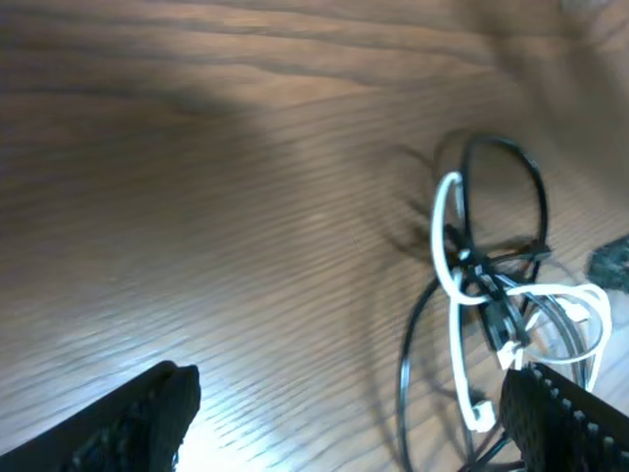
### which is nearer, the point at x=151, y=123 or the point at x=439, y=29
the point at x=151, y=123

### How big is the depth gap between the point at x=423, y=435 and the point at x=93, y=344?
6.9 centimetres

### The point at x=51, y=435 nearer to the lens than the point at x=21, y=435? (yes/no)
yes

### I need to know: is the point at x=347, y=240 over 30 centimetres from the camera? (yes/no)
no

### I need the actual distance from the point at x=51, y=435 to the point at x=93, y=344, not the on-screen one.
9.7 centimetres

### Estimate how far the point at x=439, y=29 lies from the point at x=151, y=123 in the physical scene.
17.8 centimetres

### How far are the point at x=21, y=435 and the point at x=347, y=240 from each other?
14.1 centimetres

